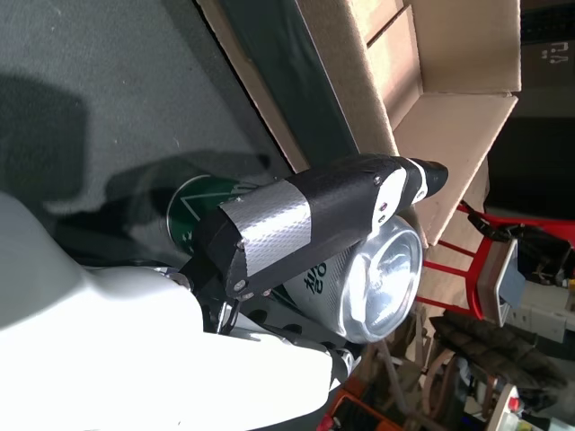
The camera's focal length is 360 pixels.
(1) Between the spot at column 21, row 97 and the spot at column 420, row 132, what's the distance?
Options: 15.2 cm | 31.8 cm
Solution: 31.8 cm
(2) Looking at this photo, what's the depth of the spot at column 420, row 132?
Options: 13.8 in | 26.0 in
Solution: 13.8 in
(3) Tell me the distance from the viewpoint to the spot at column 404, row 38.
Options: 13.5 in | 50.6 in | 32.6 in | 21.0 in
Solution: 13.5 in
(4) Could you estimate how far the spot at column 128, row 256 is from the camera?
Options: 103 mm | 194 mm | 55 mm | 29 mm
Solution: 194 mm
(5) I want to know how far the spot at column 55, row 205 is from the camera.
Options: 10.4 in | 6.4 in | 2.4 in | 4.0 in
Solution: 6.4 in
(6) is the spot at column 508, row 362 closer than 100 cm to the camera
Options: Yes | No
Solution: No
